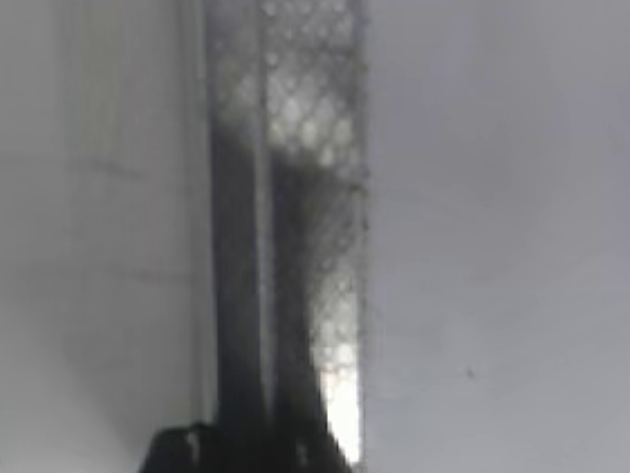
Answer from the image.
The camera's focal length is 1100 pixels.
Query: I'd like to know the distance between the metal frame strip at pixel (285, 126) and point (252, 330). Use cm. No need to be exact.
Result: 2 cm.
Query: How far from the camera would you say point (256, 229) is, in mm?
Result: 117 mm.
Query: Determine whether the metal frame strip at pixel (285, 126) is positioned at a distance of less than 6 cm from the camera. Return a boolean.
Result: False
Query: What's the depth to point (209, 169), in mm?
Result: 115 mm.
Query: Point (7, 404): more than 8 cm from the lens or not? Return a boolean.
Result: True
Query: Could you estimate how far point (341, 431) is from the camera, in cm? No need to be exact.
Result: 13 cm.
